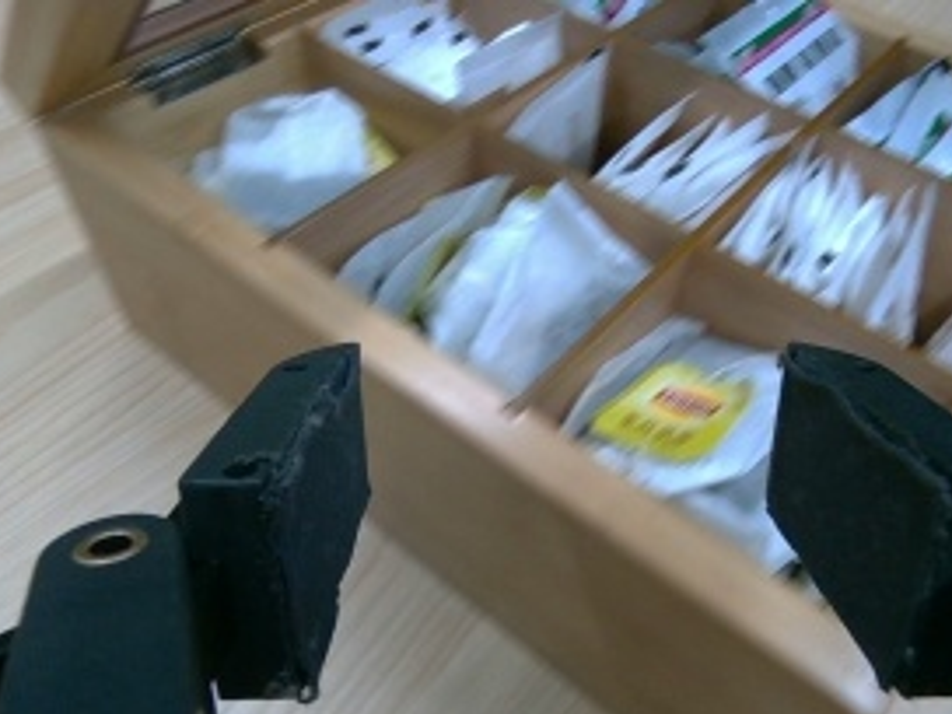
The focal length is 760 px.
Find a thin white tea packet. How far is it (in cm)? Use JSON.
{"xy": [292, 155], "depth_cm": 20.9}
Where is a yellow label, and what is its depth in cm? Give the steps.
Pixel: (670, 418)
Edges: (624, 395), (731, 429)
Size in pixels = √((731 − 624)² + (429 − 395)²) = 112 px
True size ≈ 2.5 cm
Depth = focal length × true size / size in pixels = 760 × 2.5 / 112 = 17.0 cm
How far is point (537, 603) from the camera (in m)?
0.17
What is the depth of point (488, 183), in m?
0.19
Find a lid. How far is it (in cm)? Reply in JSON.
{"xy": [78, 43], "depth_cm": 16.6}
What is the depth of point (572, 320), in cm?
18.4
